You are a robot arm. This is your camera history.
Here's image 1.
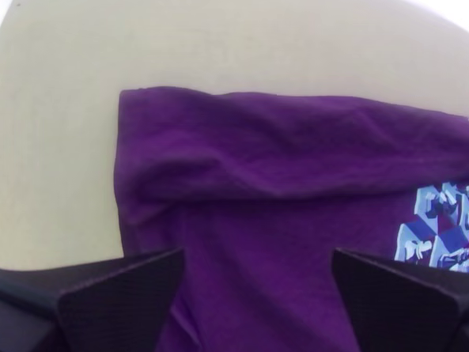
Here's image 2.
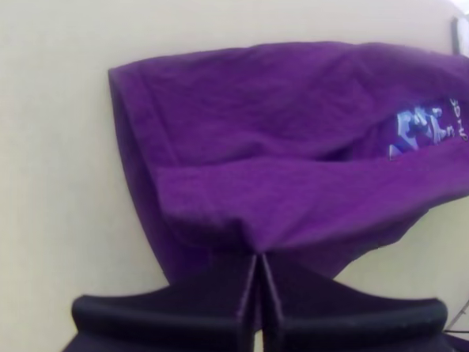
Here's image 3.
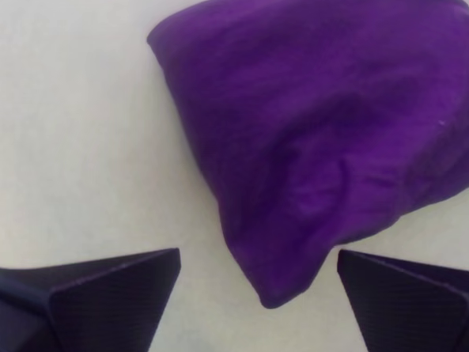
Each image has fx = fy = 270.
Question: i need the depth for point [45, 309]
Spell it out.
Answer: four centimetres

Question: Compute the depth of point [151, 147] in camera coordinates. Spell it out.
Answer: eighteen centimetres

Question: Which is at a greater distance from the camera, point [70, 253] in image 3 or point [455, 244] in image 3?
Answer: point [455, 244] in image 3

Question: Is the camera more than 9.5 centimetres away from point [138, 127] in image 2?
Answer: yes

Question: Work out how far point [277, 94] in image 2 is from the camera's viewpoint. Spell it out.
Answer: twenty-two centimetres

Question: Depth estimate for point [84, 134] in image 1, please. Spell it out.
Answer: twenty-three centimetres

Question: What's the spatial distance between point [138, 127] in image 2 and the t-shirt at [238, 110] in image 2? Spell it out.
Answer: eight centimetres

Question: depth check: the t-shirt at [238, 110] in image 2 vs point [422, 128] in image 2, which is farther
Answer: point [422, 128] in image 2

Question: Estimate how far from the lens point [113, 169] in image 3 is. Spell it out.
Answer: eighteen centimetres

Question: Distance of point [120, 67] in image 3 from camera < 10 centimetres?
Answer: no

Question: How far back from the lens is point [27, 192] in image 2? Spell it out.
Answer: seventeen centimetres

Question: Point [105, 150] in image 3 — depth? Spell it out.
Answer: seventeen centimetres

